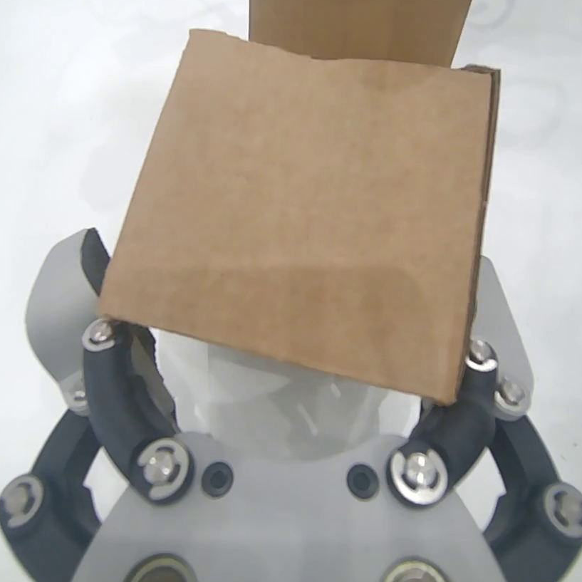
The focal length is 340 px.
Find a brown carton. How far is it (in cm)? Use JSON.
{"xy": [304, 217], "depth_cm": 8.2}
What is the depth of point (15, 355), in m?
0.153
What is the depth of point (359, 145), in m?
0.091
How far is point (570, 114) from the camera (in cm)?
20.0
